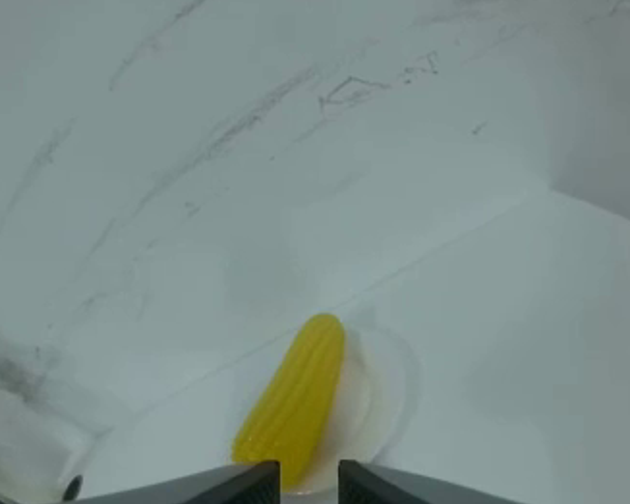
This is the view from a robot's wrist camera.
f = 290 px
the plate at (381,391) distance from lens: 20.1 cm
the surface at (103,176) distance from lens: 25.5 cm
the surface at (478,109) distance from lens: 26.8 cm
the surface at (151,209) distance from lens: 27.3 cm
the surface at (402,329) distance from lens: 24.6 cm
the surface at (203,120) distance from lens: 25.2 cm
